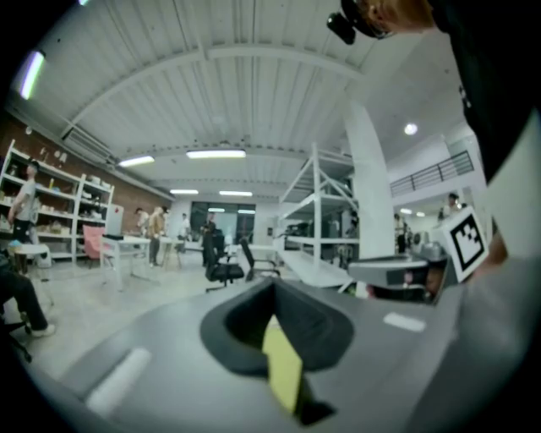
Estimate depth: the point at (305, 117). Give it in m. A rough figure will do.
About 1.70 m from the camera.

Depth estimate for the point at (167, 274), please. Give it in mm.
2229 mm, roughly.

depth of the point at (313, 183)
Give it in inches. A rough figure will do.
About 73 in from the camera.

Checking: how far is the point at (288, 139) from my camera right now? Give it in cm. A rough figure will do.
229 cm, roughly.

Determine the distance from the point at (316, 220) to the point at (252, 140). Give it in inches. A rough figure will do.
I'd say 86 in.

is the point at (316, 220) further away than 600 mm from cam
Yes

